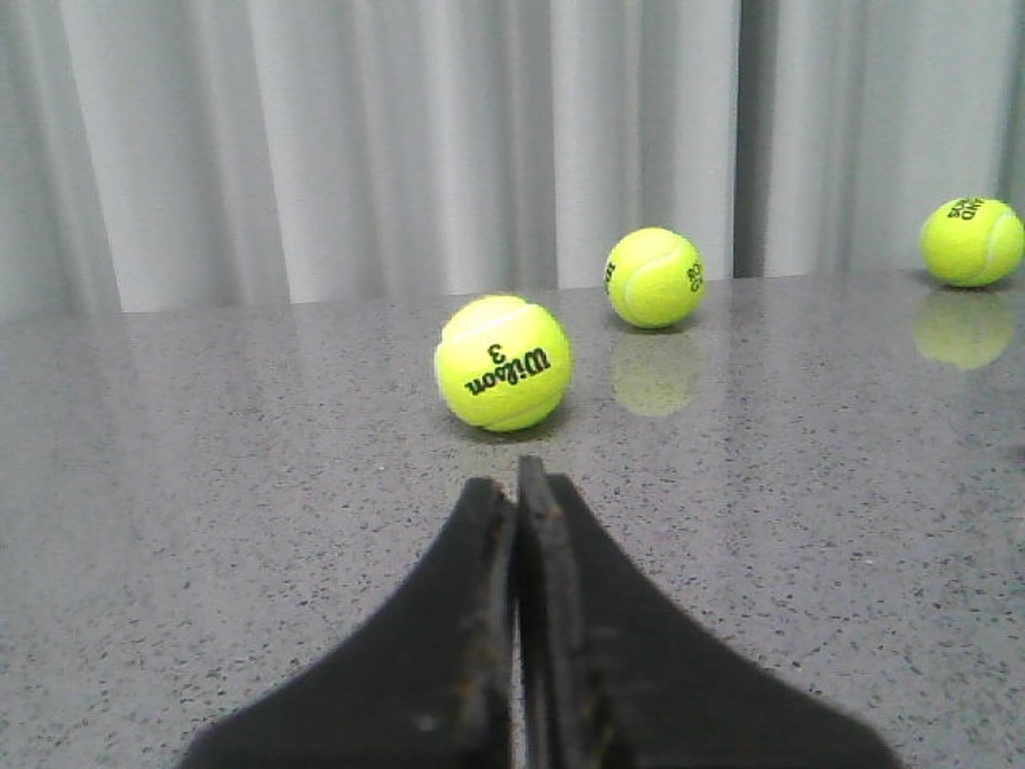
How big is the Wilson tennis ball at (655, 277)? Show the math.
True size ≈ 6.7 cm
Edges: (655, 228), (655, 327)
Size in the image = 327 − 228 = 99 px
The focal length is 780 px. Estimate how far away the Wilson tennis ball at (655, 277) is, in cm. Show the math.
Distance = focal length × true size ÷ size in the image = 780 × 6.7 ÷ 99 = 52.8 cm
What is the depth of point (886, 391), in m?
0.41
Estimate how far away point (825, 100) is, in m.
0.63
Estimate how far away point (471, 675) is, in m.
0.07
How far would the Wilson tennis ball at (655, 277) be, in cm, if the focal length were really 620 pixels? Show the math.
Distance = focal length × true size ÷ size in the image = 620 × 6.7 ÷ 99 = 42.0 cm
